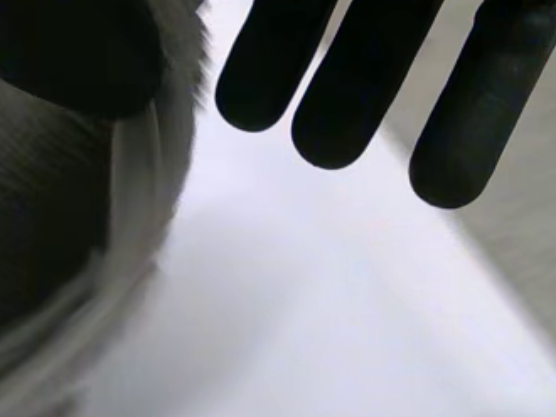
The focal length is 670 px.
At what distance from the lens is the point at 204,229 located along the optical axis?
36.3 cm

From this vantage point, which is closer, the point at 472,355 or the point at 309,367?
the point at 309,367

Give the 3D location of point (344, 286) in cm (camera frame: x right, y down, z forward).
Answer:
(4.2, 5.0, 42.9)

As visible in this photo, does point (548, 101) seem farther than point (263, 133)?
Yes

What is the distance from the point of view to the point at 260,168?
1.436 ft

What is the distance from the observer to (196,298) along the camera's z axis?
0.330 meters

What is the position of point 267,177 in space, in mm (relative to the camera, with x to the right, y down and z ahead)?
(-8, -21, 439)

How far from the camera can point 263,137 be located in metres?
0.466

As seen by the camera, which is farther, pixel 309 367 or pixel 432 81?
pixel 432 81

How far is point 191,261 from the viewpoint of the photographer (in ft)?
1.121

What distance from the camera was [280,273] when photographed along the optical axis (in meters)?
0.390

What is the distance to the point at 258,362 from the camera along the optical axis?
0.335m

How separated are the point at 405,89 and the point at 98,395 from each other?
448 millimetres

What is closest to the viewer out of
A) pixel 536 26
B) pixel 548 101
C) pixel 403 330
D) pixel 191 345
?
pixel 536 26

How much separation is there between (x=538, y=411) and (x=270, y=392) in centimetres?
29.3

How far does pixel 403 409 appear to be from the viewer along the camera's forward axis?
39.8 centimetres

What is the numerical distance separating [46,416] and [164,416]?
53 millimetres

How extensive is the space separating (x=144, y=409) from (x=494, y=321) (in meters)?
0.376

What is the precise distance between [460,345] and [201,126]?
0.825 ft

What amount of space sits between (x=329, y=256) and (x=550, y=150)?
0.849 feet

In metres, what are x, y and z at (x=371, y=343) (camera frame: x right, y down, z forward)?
(0.057, 0.083, 0.415)

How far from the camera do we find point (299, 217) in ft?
1.435

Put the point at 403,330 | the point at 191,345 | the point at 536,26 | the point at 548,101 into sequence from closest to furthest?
the point at 536,26 < the point at 191,345 < the point at 403,330 < the point at 548,101
